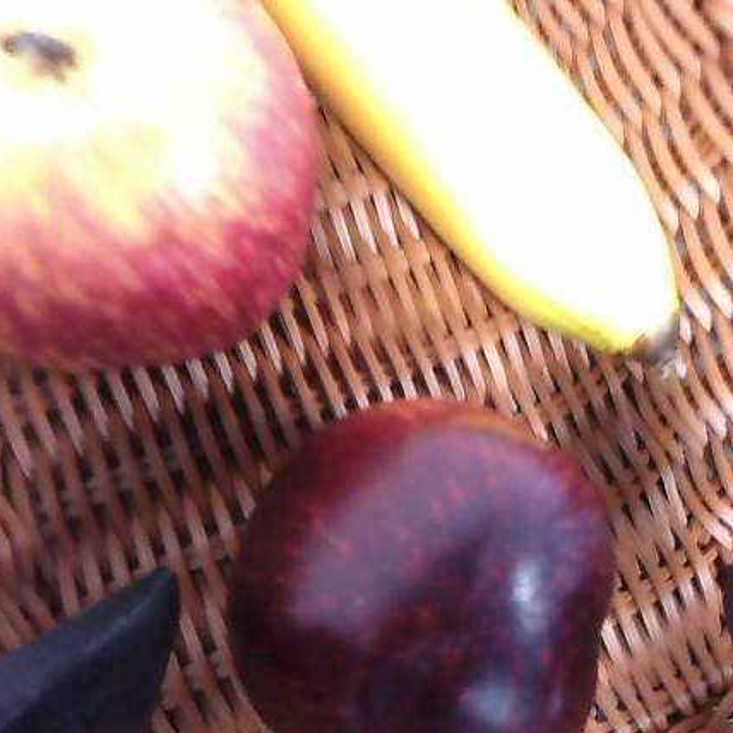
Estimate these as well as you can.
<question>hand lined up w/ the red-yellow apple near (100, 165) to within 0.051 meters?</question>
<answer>Nope</answer>
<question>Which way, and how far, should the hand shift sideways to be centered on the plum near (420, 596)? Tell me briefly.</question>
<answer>Estimate: 0.006 meters to the left.</answer>
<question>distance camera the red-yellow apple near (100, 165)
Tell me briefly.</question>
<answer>Around 0.103 meters.</answer>
